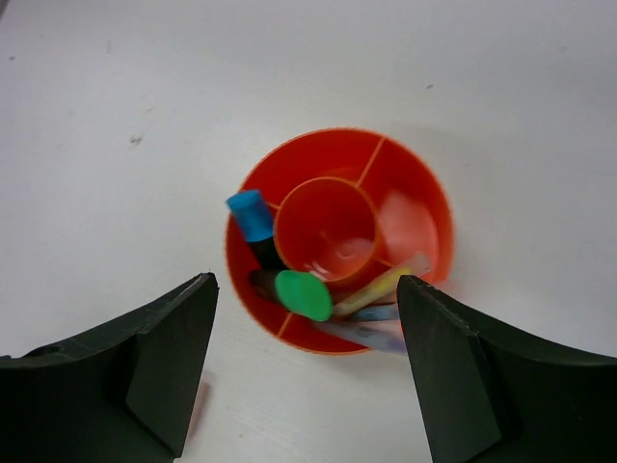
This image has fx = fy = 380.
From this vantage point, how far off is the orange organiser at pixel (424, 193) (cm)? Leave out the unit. 26.9
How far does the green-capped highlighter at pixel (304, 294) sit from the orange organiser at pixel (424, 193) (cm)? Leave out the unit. 12.7
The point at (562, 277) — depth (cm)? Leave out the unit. 29.3
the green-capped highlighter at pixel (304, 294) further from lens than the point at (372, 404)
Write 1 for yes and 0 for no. 0
